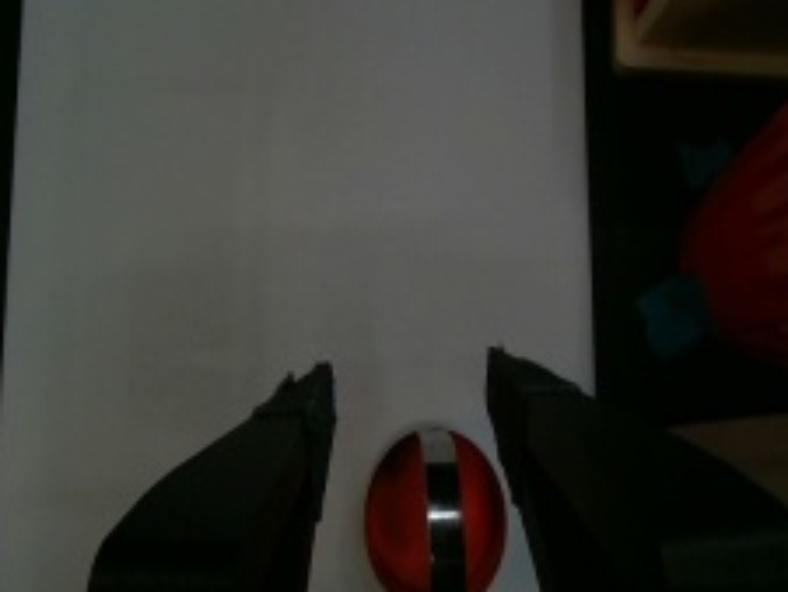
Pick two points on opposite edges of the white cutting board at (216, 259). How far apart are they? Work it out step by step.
Actual size ≈ 26.7 cm
Edges: (11, 256), (585, 266)
Apparent size = sqrt((585 - 11)^2 + (266 - 256)^2) = 574 px
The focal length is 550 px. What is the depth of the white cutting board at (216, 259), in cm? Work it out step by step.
Depth = focal length * actual size / apparent size = 550 * 26.7 / 574 = 25.6 cm
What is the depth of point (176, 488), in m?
0.09
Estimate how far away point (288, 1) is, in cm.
26.2
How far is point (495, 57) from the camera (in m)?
0.26
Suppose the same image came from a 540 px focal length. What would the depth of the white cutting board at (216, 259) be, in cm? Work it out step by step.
Depth = focal length * actual size / apparent size = 540 * 26.7 / 574 = 25.1 cm
